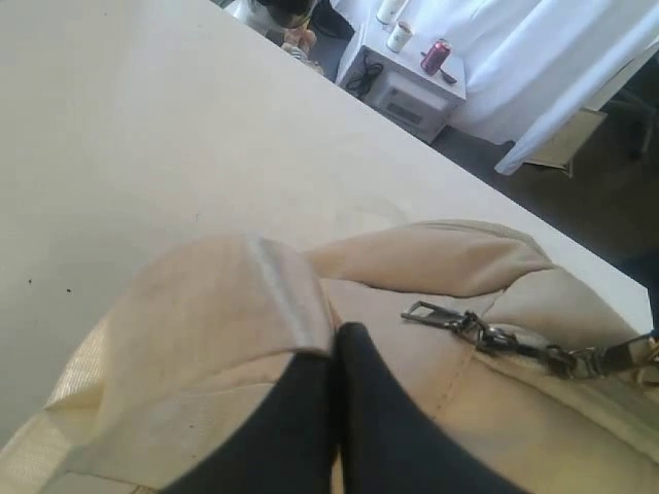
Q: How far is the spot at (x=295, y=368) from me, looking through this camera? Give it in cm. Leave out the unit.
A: 9.3
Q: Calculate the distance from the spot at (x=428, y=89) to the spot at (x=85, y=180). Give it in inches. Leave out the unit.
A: 65.7
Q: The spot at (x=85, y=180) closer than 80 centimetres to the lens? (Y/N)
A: Y
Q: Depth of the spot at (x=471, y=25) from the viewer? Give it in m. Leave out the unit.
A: 1.980
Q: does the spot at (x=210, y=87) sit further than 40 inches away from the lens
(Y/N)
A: N
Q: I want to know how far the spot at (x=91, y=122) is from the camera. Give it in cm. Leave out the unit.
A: 42.3
